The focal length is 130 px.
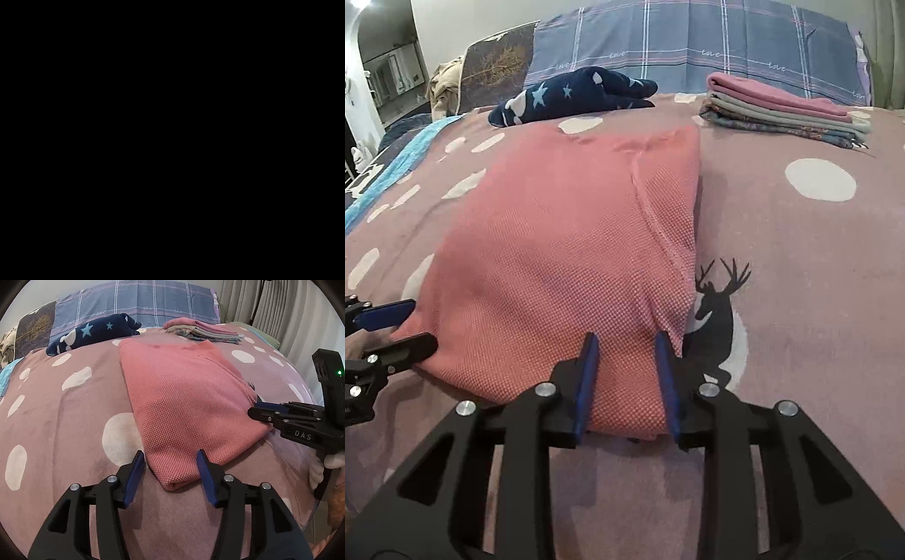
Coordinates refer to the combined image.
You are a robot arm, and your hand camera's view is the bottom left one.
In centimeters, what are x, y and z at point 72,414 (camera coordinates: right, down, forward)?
(-12.7, -0.6, 13.7)

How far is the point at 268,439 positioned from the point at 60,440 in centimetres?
25.9

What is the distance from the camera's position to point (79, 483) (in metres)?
0.088

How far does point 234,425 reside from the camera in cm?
14.0

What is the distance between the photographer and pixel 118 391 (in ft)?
0.559

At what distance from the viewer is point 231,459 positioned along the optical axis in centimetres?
11.7

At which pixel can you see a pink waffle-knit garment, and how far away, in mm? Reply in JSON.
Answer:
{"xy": [183, 400], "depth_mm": 134}

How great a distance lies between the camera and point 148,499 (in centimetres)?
9.2

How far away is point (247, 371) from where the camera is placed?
9.93 inches

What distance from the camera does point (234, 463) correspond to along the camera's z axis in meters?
0.119

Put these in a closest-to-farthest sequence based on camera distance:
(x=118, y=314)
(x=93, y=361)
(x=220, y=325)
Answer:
(x=93, y=361) < (x=118, y=314) < (x=220, y=325)

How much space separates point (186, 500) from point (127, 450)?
0.070 m

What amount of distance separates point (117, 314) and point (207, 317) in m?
0.988

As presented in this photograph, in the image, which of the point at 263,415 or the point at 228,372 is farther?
the point at 228,372

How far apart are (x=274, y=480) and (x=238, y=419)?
0.090 meters

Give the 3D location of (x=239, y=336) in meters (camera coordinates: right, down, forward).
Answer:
(0.255, -0.311, 0.370)

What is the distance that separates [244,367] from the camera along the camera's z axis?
10.25 inches
